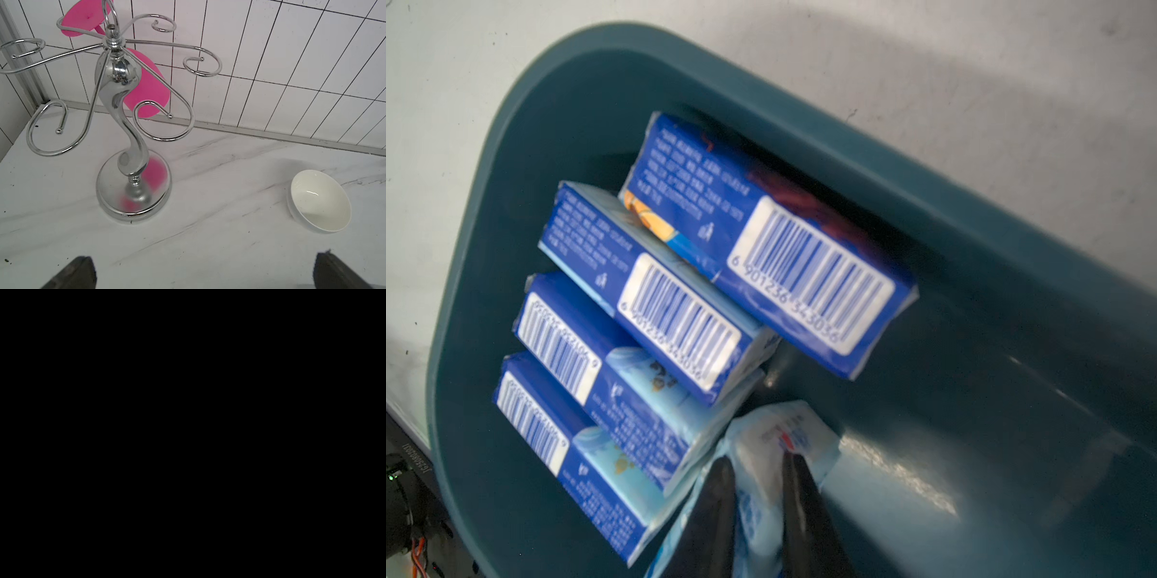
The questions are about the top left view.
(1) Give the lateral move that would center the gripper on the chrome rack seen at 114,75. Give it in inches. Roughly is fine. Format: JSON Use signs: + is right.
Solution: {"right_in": -4}
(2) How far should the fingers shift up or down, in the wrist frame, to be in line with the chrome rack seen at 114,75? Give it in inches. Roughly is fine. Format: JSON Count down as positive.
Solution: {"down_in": -1}
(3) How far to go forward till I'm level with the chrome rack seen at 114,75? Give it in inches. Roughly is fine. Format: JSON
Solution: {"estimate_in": 8}
